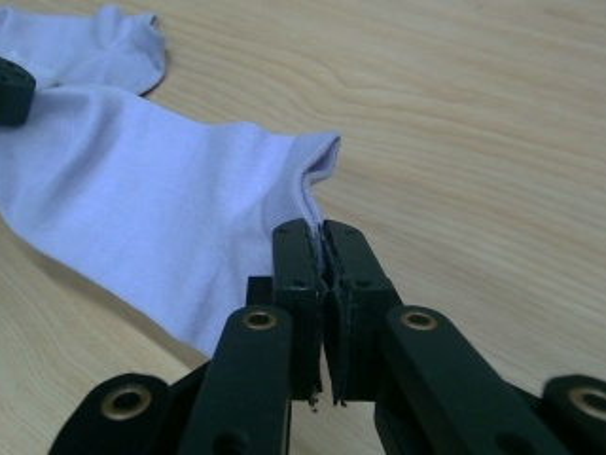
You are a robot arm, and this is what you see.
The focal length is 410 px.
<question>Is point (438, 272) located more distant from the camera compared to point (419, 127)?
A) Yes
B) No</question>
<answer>B</answer>
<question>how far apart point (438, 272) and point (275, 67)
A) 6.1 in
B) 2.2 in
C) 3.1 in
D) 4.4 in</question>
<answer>A</answer>
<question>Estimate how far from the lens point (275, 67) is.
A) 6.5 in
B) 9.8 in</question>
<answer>B</answer>
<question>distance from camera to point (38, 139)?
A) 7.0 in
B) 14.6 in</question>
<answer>A</answer>
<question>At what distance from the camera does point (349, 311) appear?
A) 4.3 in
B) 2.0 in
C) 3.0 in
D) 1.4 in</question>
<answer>C</answer>
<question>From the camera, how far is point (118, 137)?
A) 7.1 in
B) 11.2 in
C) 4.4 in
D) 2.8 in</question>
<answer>A</answer>
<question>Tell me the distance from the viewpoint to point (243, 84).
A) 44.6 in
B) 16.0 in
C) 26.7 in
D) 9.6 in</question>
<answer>D</answer>
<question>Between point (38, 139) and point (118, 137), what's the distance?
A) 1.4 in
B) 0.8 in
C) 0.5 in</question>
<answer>A</answer>
